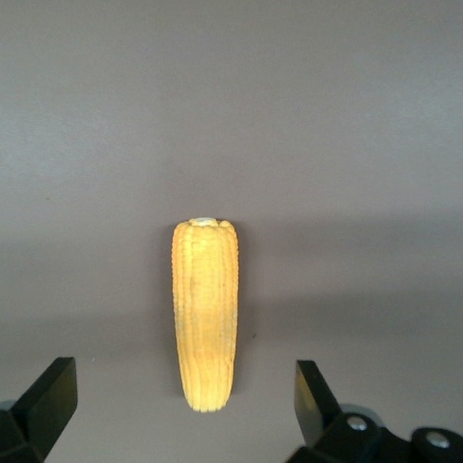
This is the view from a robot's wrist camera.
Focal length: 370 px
What is the depth value of the corn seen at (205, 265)? Reply in plain English.
The camera is 27.1 cm from the corn.
Compute the x-y correction (gripper frame, no approach) needed to point the gripper at the corn. Reply in plain English.
Just 0.6 cm to the right and 2.3 cm up.
